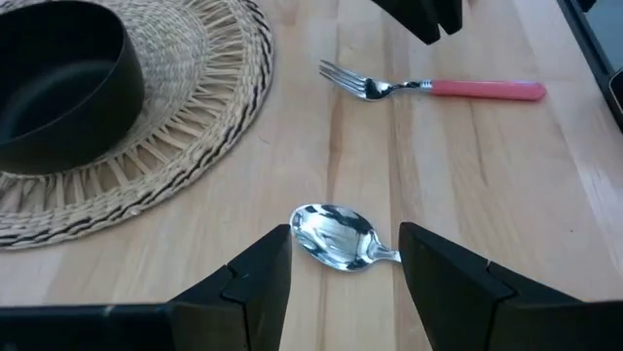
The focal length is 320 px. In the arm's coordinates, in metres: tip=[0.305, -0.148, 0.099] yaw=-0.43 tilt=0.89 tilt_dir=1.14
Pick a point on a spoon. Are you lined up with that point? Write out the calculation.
Spoon: at (334, 233)
Going straight down, the gripper lands at: (330, 296)
Error right in the picture ≈ 0.003 m
Error up in the picture ≈ 0.037 m
Picture right, in the arm's axes = (cos(yaw), sin(yaw)) = (cos(-0.43), sin(-0.43)) = (0.909, -0.417)
Picture up, in the arm's axes = (-sin(yaw), cos(yaw)) = (0.417, 0.909)
Move = error right * picture right + error up * picture up = 0.003 * (0.909, -0.417) + 0.037 * (0.417, 0.909) = (0.018, 0.032) m
New position = tip + move = (0.305, -0.148) + (0.018, 0.032) = (0.323, -0.116) m
Distance to move = sqrt(0.018^2 + 0.032^2) = 0.037 m
Lined up (within 0.02 m)? 0.037 >= 0.02, so no
